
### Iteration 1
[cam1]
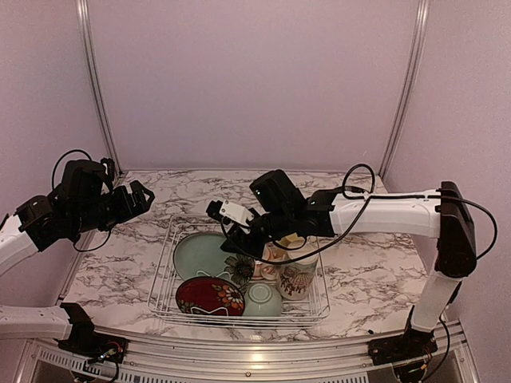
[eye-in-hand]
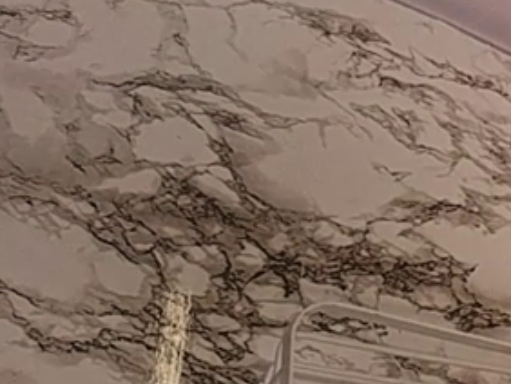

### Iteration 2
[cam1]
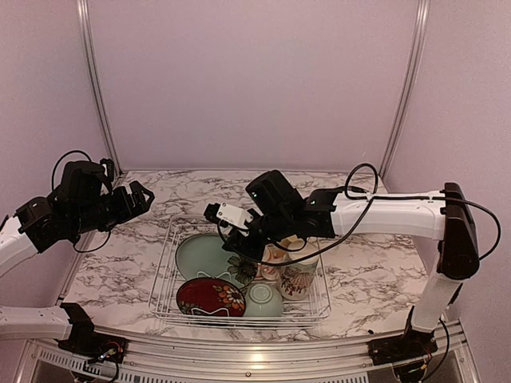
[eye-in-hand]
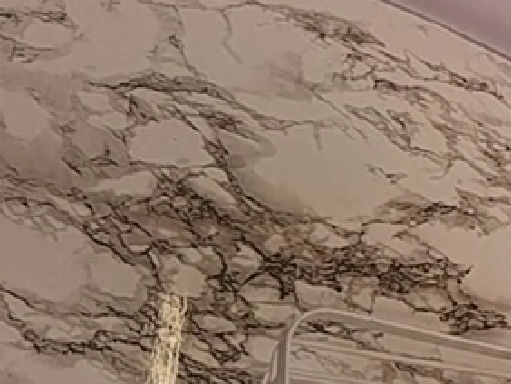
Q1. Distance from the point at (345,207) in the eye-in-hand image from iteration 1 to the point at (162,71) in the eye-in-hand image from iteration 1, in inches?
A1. about 6.5 in

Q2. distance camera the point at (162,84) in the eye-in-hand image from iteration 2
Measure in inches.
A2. about 17.1 in

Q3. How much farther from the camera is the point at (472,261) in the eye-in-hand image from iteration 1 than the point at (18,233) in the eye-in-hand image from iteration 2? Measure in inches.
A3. 4.3 in

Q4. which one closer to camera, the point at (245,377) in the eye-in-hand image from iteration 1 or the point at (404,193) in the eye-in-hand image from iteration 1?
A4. the point at (245,377) in the eye-in-hand image from iteration 1

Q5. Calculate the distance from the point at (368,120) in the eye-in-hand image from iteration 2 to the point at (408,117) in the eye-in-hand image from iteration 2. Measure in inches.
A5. about 1.7 in

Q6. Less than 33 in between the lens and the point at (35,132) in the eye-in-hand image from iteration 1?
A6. yes

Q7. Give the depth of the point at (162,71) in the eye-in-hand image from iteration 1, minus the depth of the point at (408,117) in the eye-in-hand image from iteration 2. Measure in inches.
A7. -2.9 in

